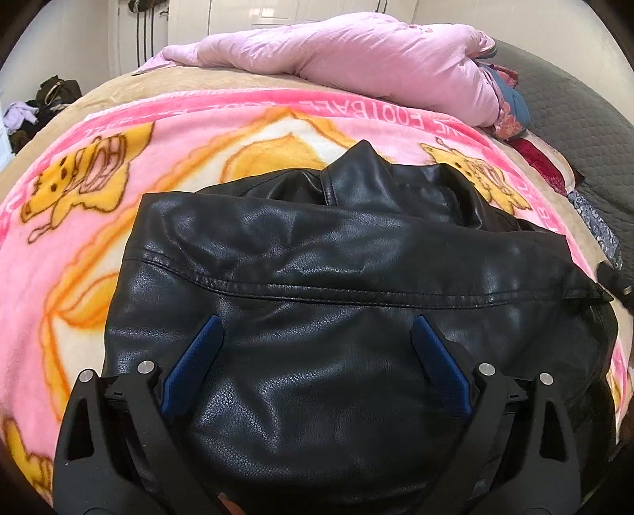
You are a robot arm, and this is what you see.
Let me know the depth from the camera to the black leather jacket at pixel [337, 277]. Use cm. 11.5 cm.
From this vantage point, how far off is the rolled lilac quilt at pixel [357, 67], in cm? 51.4 cm.
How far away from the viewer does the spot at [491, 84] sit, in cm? 56.4 cm.
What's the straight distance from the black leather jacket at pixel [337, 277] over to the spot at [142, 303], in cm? 9.8 cm.
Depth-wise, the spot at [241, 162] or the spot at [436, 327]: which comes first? The spot at [436, 327].
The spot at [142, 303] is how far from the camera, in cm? 9.6 cm.
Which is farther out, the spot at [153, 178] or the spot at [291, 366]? The spot at [153, 178].
